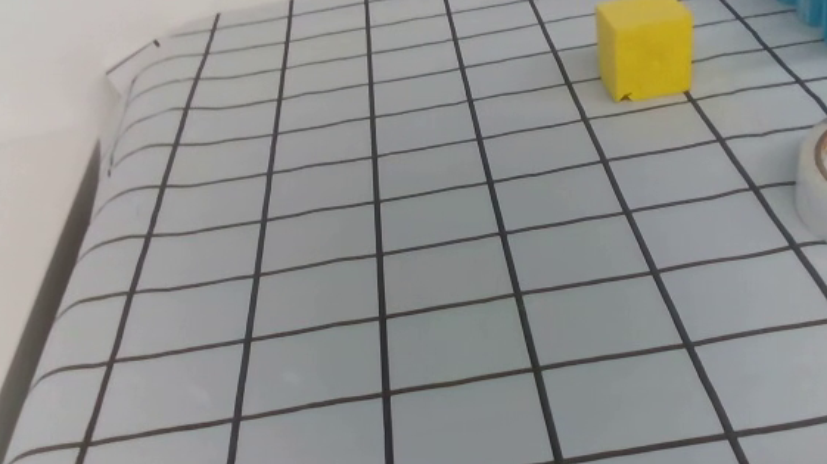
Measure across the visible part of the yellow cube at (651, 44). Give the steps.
Physical span ≈ 4.6 cm
Opposite edges: (599, 49), (692, 41)
Span in the image = √((692 − 599)² + (49 − 41)²) = 93 px
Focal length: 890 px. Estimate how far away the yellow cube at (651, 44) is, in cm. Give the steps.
Depth = focal length × physical span ÷ span in the image = 890 × 4.6 ÷ 93 = 44.0 cm
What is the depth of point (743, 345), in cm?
30.7
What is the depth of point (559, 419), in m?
0.290
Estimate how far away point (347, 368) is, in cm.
32.3
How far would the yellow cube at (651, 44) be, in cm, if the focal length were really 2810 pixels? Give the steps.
Depth = focal length × physical span ÷ span in the image = 2810 × 4.6 ÷ 93 = 139.0 cm
